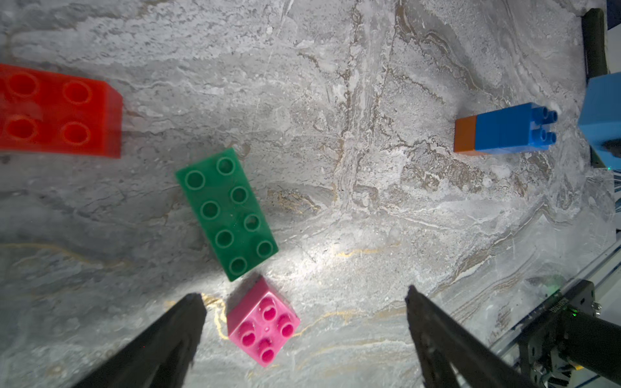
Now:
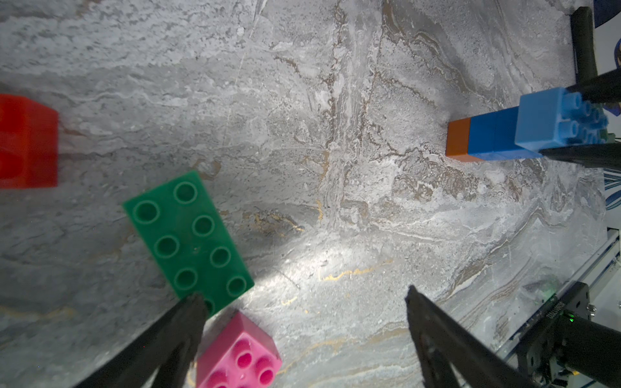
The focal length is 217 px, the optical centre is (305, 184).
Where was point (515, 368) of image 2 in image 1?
[516, 360]
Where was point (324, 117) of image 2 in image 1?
[340, 109]
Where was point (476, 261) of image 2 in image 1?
[480, 251]
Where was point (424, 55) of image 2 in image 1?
[434, 53]
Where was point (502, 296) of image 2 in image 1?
[505, 287]
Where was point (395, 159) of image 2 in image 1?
[404, 150]
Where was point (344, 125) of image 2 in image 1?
[358, 116]
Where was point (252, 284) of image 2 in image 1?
[277, 250]
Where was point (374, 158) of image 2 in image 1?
[385, 148]
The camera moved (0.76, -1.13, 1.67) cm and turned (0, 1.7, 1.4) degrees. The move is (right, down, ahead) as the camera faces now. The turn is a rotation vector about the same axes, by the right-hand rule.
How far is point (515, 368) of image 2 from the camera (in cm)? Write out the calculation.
In image 1: (516, 360)
Lens distortion: small, but non-square pixels can throw off triangulation
Depth by eye ≈ 26.2 cm
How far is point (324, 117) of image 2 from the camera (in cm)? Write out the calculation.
In image 1: (340, 109)
Lens distortion: small
Without the rotation = (340, 109) rotated by (0, -1.7, -1.4) degrees = (332, 109)
Parallax in x = 332 − 324 = 8 px, too small to triangulate
Depth by eye ≈ 15.1 cm
